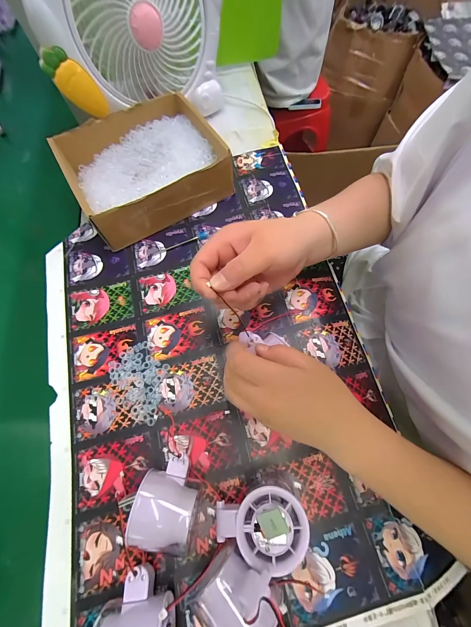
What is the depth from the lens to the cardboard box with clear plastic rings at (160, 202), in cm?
39.2
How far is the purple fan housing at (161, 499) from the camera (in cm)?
24.9
